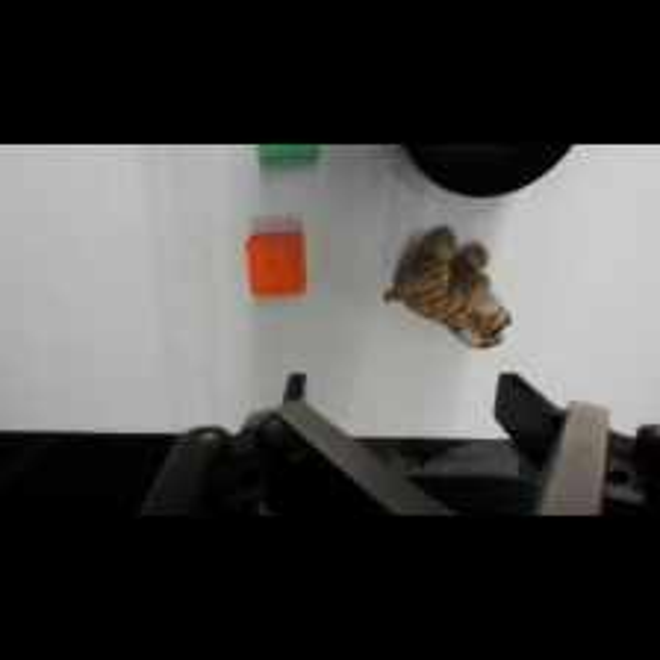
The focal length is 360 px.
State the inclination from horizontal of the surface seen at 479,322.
10 deg
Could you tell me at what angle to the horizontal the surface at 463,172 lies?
58 deg
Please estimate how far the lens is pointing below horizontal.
68 deg
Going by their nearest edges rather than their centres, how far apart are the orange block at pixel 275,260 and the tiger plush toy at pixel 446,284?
9.6 centimetres
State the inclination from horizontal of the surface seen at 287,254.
4 deg
